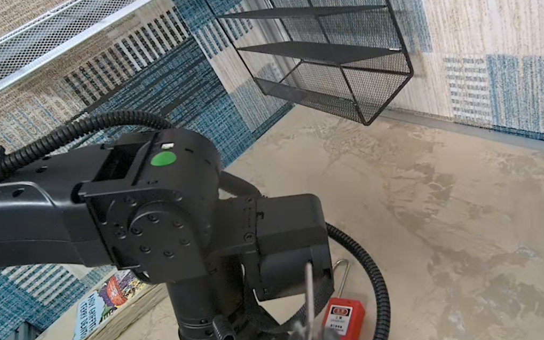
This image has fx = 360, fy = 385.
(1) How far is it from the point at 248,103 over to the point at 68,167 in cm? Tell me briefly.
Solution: My estimate is 67.0 centimeters.
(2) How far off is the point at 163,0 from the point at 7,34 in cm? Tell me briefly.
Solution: Approximately 26.5 centimeters.
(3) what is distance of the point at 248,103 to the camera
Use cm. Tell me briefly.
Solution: Approximately 88.8 centimeters.
